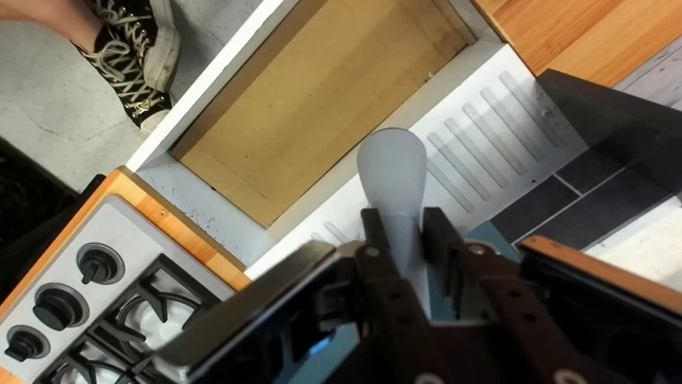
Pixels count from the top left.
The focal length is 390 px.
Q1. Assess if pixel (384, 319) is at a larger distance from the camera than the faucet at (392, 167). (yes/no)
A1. No.

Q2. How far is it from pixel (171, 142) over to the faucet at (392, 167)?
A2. 34.8 cm.

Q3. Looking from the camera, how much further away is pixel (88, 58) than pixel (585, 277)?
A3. 59.4 cm.

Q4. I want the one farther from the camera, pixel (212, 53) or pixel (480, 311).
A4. Pixel (212, 53).

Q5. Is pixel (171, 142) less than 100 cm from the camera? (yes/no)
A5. Yes.

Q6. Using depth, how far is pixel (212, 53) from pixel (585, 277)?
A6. 89.6 cm.

